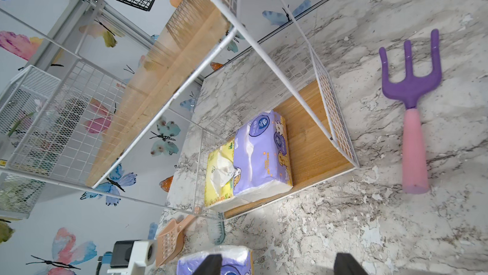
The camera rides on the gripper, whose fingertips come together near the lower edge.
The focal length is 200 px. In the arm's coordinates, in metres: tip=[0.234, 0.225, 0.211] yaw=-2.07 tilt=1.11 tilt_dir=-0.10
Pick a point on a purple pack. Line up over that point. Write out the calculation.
Purple pack: at (262, 176)
Going straight down, the gripper lands at: (381, 272)
Error right in the picture ≈ -0.126 m
Error up in the picture ≈ 0.121 m
Picture right, in the arm's axes = (cos(yaw), sin(yaw)) = (cos(-2.07), sin(-2.07)) = (-0.479, -0.878)
Picture up, in the arm's axes = (-sin(yaw), cos(yaw)) = (0.878, -0.479)
Move = error right · picture right + error up · picture up = -0.126 · (-0.479, -0.878) + 0.121 · (0.878, -0.479) = (0.167, 0.053) m
Goal = tip + move = (0.234, 0.225) + (0.167, 0.053) = (0.401, 0.278) m
Distance to move = √(0.167² + 0.053²) = 0.175 m
Lined up already (within 0.02 m)? 0.175 ≥ 0.02, so no
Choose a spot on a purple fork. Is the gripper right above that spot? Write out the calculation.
Purple fork: at (406, 91)
Going straight down, the gripper lands at: (381, 272)
Error right in the picture ≈ 0.087 m
Error up in the picture ≈ 0.209 m
Picture right, in the arm's axes = (cos(yaw), sin(yaw)) = (cos(-2.07), sin(-2.07)) = (-0.479, -0.878)
Picture up, in the arm's axes = (-sin(yaw), cos(yaw)) = (0.878, -0.479)
Move = error right · picture right + error up · picture up = 0.087 · (-0.479, -0.878) + 0.209 · (0.878, -0.479) = (0.142, -0.176) m
Goal = tip + move = (0.234, 0.225) + (0.142, -0.176) = (0.376, 0.049) m
Distance to move = √(0.142² + (-0.176)²) = 0.226 m
Lined up (within 0.02 m)? 0.226 ≥ 0.02, so no
